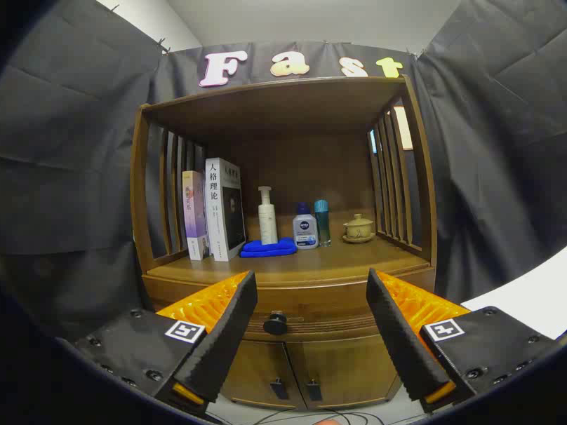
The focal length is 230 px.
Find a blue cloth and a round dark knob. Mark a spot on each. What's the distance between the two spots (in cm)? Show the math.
Blue cloth: at (255, 250), depth ≈ 50.9 cm
Round dark knob: at (276, 323), depth ≈ 28.1 cm
Difference across the image ≈ 10.5 cm
Depth difference = 50.9 − 28.1 = 22.8 cm
Distance = √(difference across the image² + depth difference²) = √(10.5² + 22.8²) = 25.1 cm
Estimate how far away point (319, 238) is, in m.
0.597
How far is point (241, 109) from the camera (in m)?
0.462
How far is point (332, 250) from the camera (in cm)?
53.3
